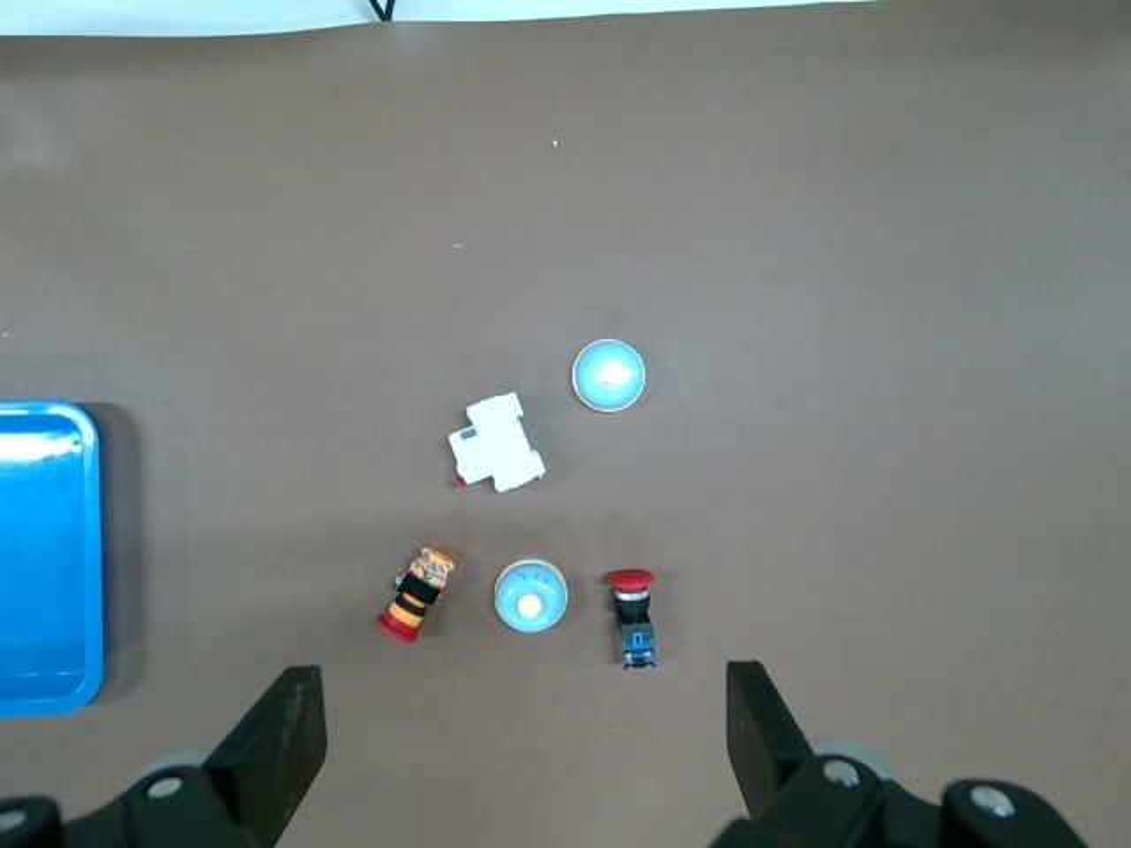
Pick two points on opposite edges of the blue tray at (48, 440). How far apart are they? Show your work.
Physical size ≈ 26.0 cm
Opposite edges: (52, 401), (52, 712)
Apparent size = 712 - 401 = 311 px
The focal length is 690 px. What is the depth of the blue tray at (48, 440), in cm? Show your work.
Depth = focal length · physical size / apparent size = 690 · 26.0 / 311 = 57.7 cm
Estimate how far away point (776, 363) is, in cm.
61.6
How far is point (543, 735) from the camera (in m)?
0.609
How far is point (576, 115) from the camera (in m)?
0.614
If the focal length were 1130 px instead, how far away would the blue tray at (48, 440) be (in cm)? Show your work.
Depth = focal length · physical size / apparent size = 1130 · 26.0 / 311 = 94.5 cm
